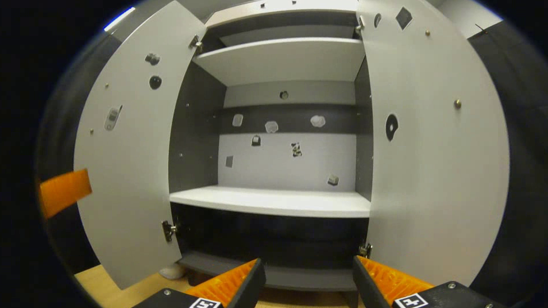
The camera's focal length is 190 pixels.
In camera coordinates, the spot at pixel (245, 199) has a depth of 42.5cm.
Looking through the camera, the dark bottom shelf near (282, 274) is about 33.8cm away.
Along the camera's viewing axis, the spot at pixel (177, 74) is 40.2cm out.
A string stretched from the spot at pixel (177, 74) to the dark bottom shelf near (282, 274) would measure 62.8cm.
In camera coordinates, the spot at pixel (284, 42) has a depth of 40.2cm.
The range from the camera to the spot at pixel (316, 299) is 34.0cm.
